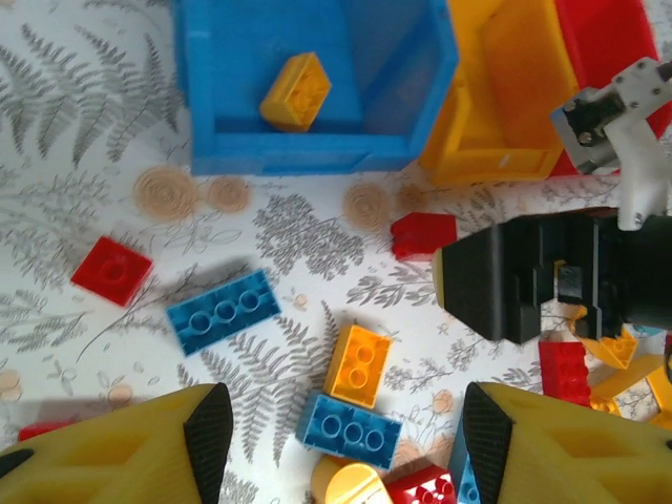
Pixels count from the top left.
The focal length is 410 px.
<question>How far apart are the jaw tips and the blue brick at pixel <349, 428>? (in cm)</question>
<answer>19.2 centimetres</answer>
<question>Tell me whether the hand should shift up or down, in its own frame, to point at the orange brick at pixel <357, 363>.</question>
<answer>down</answer>
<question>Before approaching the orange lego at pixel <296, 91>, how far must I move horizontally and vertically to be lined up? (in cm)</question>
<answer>3.3 centimetres left and 4.8 centimetres up</answer>
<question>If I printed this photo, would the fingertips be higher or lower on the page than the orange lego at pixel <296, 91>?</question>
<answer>lower</answer>
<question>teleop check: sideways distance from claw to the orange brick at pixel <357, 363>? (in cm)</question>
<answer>1.0 centimetres right</answer>
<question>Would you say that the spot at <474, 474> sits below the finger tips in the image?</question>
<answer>yes</answer>
